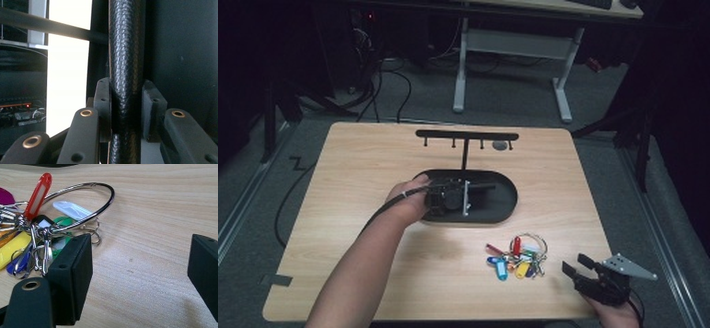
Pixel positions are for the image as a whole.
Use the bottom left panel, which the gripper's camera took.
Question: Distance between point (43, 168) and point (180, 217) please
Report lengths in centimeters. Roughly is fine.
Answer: Close to 19cm.

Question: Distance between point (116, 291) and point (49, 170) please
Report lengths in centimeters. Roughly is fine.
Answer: Close to 19cm.

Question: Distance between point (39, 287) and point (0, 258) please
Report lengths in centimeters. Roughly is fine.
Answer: Close to 11cm.

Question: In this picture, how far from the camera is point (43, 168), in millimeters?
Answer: It's about 261mm away.

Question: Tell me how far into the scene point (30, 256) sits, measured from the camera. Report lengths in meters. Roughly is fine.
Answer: 0.15m, roughly.

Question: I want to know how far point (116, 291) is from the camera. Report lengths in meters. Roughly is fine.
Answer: It's 0.13m away.

